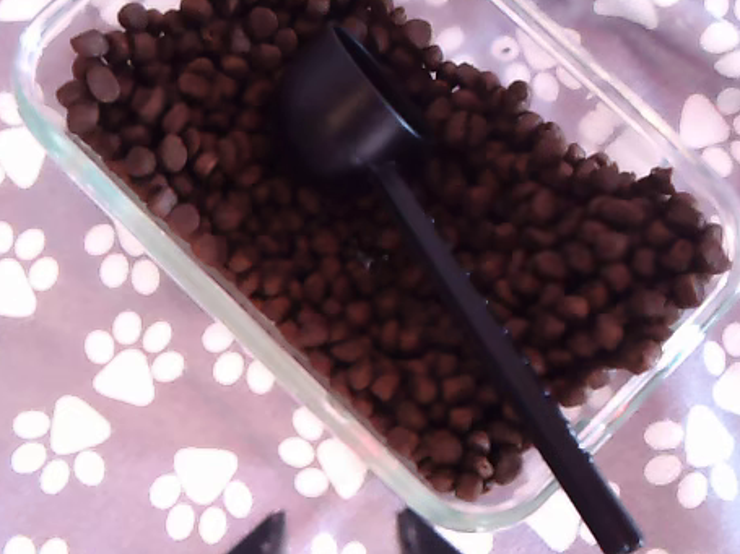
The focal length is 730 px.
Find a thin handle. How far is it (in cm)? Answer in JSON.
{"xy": [605, 515], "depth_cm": 17.0}
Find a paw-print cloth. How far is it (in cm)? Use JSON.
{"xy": [31, 439], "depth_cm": 24.6}
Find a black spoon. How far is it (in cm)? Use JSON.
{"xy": [348, 121], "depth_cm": 20.4}
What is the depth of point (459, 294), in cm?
19.0
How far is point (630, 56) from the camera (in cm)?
25.7
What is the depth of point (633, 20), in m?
0.25
